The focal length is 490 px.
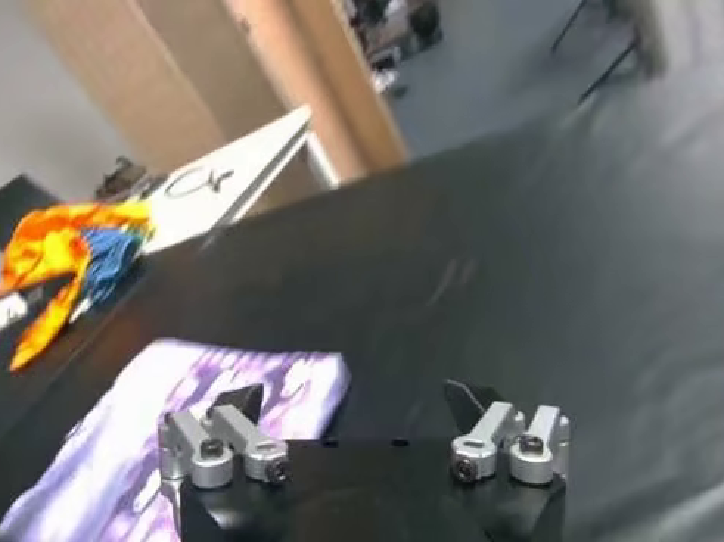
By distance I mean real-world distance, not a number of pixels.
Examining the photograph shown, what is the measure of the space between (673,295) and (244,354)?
337mm

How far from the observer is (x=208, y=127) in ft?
7.631

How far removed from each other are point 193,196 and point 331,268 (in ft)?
2.433

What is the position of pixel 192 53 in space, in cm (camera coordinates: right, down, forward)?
(-73.6, -94.0, 206.2)

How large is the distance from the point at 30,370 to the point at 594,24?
3.378m

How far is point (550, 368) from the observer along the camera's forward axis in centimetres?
28.3

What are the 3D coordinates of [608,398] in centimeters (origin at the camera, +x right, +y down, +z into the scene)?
(12.5, 6.5, 25.3)

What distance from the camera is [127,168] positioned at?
3.425m

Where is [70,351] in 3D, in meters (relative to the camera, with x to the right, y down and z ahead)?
(-0.454, 0.125, 0.720)

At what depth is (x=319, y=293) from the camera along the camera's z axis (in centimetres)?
47.8

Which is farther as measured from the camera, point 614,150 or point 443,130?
point 443,130

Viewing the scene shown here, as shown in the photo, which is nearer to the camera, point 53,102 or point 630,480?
point 630,480

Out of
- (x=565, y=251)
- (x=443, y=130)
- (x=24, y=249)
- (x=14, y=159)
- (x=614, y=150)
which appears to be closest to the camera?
(x=565, y=251)

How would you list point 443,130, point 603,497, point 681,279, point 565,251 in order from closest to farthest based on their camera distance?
point 603,497 → point 681,279 → point 565,251 → point 443,130

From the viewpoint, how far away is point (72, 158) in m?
3.624

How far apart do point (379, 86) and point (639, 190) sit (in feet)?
13.316

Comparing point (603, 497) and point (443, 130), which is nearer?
point (603, 497)

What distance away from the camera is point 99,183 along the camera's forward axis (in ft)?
12.380

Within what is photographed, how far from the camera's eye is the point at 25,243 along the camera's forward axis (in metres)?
0.870

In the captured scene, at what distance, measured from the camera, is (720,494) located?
200mm

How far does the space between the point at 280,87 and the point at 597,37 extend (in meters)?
1.940

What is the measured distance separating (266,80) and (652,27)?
4.446 feet

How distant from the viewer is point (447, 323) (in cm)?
35.5
